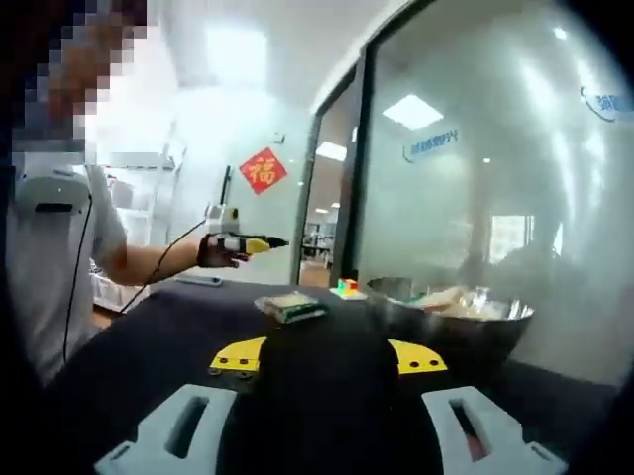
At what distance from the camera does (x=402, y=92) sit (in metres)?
0.658

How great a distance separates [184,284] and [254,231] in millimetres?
1217

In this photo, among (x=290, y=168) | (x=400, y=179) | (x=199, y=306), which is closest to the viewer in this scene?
(x=199, y=306)

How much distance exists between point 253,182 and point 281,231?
0.502 metres

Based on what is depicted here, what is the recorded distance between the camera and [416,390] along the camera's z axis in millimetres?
59

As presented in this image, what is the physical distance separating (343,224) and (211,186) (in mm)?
1363

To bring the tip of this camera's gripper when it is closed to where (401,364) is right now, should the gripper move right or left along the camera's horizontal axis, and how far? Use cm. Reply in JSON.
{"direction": "right", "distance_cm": 2.3}

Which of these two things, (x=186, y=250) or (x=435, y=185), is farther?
(x=435, y=185)

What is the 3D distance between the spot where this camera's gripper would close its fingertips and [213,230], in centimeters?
39.0

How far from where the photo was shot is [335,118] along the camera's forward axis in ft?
4.949

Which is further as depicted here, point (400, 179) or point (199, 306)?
point (400, 179)

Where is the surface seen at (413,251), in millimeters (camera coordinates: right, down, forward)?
(263, 27, 587)

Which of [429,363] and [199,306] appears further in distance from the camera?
[199,306]

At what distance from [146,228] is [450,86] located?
1985mm

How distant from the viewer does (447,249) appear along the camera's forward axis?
46.8 centimetres

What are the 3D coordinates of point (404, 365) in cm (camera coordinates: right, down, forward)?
(3.5, 5.5, 7.7)

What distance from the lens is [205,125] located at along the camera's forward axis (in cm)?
157.3

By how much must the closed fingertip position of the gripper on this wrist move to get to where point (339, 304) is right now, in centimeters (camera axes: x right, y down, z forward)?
(2.9, 12.1, 45.6)

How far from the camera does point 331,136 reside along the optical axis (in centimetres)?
154.2

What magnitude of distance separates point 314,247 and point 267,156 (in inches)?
36.13

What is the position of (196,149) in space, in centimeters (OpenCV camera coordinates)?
(-122.6, -88.7, 157.7)

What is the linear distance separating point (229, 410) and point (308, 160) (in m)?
1.935

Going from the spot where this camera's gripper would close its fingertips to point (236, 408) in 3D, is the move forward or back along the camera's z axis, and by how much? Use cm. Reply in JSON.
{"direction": "back", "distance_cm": 8.0}

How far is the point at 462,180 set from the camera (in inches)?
16.89

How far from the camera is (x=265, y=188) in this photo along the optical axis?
1723 mm

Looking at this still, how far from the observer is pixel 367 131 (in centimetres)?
91.6

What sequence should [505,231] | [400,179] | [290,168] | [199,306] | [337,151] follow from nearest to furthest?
[505,231]
[199,306]
[400,179]
[337,151]
[290,168]
